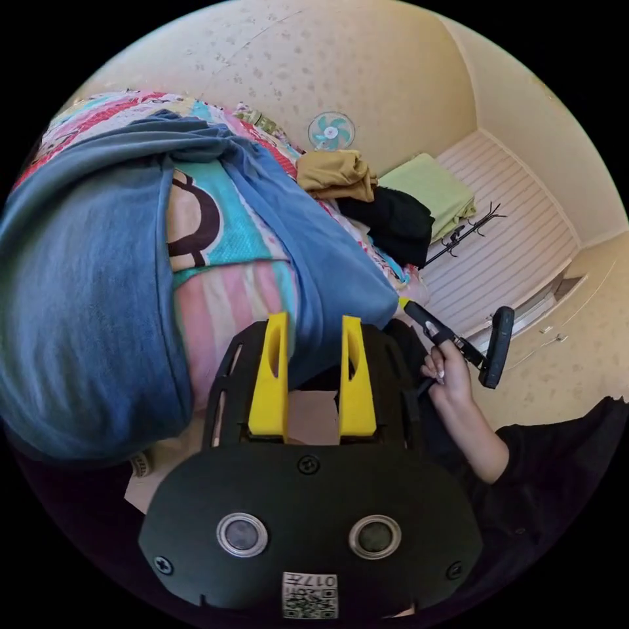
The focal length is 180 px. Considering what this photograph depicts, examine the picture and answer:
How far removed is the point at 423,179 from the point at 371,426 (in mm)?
2745

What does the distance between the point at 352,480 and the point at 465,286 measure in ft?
9.17

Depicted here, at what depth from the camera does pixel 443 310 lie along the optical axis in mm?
2325

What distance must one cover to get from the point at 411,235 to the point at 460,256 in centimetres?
195.7

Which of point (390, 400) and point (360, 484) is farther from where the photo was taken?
point (390, 400)

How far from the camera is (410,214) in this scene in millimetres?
696

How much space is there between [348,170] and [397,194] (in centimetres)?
39.7

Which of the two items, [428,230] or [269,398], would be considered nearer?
[269,398]

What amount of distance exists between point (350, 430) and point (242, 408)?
4.4cm

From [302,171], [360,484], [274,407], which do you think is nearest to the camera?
[360,484]

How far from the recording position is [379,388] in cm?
7.7

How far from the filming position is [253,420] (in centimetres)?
6.3

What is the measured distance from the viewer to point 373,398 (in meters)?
0.07

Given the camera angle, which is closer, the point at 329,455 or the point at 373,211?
the point at 329,455

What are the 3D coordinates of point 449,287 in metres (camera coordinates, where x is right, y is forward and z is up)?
(1.832, 2.176, 0.459)

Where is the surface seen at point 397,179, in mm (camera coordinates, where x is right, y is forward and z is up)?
(1023, 1845, 1831)

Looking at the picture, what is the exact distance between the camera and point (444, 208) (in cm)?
162.3

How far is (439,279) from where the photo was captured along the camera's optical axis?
225.8 cm

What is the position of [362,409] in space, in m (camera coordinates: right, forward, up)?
(0.018, 0.069, -0.036)

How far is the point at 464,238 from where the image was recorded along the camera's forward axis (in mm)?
1757

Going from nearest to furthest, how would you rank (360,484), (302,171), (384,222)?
(360,484) < (302,171) < (384,222)

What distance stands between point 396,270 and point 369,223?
236 mm

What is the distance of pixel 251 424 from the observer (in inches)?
2.44
